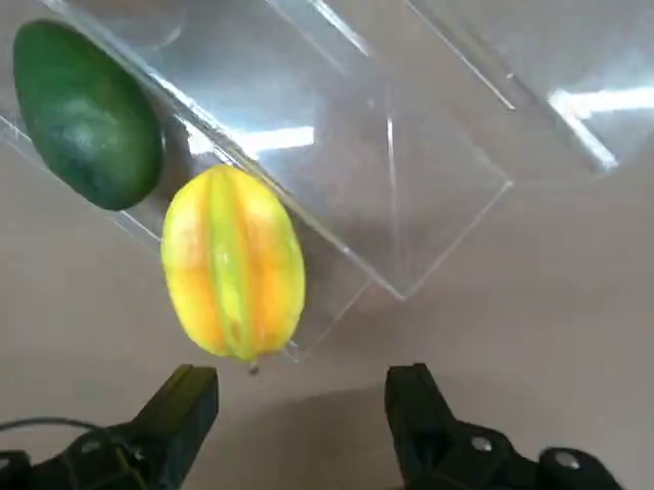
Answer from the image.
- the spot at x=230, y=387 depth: 29.4 cm
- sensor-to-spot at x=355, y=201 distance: 27.9 cm
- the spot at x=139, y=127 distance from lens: 19.3 cm
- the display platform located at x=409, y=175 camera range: 27.9 cm
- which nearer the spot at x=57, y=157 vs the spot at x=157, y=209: The spot at x=57, y=157
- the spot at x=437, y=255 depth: 29.0 cm
